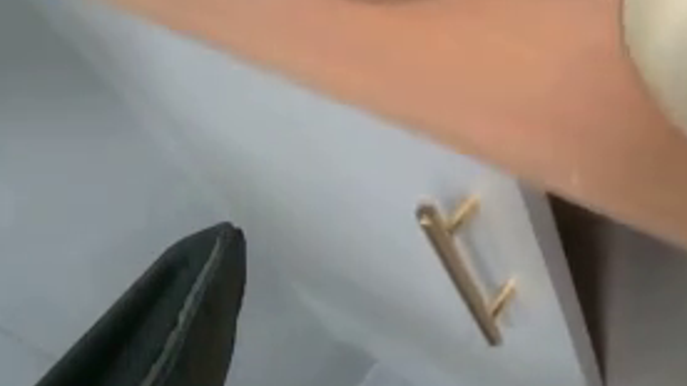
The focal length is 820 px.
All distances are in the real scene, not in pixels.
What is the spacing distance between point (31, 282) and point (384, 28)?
1.628ft

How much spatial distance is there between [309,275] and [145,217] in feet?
0.62

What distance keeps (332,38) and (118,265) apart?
46.8cm

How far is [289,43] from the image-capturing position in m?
0.36

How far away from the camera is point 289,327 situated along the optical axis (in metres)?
1.01

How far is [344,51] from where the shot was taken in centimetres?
34.7

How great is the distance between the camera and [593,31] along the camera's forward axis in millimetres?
314

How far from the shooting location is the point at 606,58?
304 mm

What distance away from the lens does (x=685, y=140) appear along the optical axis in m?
0.27

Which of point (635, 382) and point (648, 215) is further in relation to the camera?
point (635, 382)

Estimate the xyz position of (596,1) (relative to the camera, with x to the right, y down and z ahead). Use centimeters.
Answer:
(10.1, -7.7, 32.3)

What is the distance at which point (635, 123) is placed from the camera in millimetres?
280

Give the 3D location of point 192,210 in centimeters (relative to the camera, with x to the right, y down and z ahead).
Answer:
(-13.5, 1.8, 80.5)

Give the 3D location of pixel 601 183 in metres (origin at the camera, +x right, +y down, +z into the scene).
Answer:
(0.088, -0.004, 0.270)

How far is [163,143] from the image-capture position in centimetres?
76.3

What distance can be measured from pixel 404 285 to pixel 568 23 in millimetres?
381

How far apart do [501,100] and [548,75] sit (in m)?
0.02

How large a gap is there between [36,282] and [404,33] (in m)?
0.50

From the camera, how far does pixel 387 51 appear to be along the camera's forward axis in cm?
34.0
